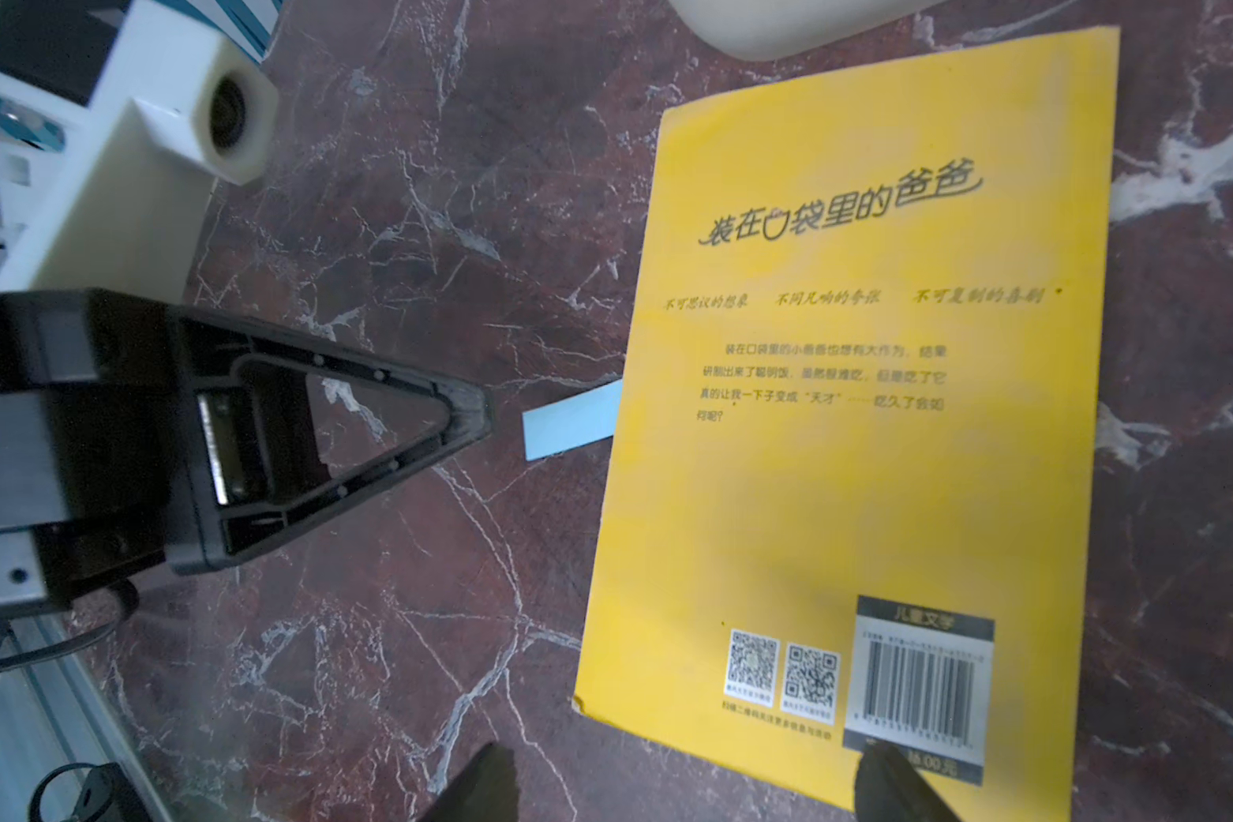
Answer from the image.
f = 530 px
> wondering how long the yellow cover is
Looks like 209 mm.
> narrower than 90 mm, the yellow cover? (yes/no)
No
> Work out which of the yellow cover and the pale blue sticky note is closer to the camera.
the yellow cover
